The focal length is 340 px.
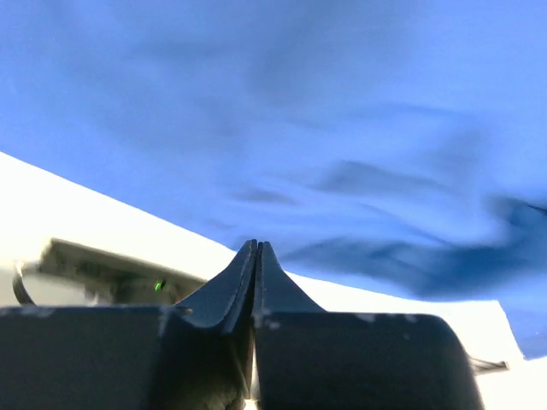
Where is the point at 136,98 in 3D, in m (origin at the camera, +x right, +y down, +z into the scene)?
(-0.073, -0.059, 0.179)

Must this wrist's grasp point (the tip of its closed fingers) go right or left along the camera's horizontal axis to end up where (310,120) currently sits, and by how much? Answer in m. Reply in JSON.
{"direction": "right", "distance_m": 0.028}

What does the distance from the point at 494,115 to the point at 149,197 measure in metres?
0.234

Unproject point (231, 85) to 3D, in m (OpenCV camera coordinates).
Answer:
(-0.021, -0.064, 0.176)

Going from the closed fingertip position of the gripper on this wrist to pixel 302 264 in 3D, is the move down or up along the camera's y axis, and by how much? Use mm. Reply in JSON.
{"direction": "down", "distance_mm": 38}

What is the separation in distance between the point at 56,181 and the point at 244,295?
20.2cm

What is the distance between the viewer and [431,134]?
0.701ft

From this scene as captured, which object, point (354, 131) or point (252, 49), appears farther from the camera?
point (354, 131)

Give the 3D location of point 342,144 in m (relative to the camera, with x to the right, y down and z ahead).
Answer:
(0.045, -0.041, 0.214)

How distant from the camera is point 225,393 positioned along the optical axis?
6.2 cm

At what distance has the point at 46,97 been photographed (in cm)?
17.6

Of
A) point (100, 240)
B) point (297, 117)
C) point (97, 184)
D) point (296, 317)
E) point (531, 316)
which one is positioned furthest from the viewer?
point (531, 316)

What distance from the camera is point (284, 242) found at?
0.299 metres

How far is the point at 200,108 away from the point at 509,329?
2.077ft

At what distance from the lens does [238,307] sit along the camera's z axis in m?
0.077

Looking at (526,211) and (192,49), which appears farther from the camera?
(526,211)

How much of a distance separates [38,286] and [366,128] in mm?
344

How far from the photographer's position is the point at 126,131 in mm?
196

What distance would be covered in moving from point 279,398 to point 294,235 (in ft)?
0.867

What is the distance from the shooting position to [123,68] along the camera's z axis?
165 mm

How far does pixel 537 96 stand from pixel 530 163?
0.063m

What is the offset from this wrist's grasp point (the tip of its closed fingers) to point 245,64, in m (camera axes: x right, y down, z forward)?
(-0.008, -0.090, 0.019)

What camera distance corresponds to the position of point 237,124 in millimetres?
195

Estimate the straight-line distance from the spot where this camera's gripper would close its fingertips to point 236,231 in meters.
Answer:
0.135

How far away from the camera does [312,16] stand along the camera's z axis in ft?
0.503

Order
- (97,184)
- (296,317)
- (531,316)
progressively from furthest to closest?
(531,316) → (97,184) → (296,317)

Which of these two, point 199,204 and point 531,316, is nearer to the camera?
point 199,204
